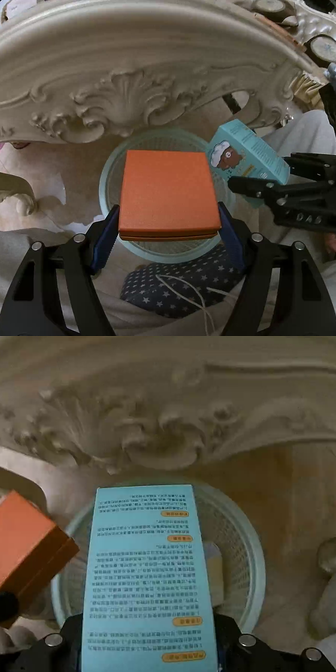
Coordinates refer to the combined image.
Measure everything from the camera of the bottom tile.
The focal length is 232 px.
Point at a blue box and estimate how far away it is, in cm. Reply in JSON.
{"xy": [147, 576], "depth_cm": 8.2}
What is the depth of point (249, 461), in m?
0.484
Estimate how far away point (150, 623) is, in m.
0.073
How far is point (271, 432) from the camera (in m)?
0.152
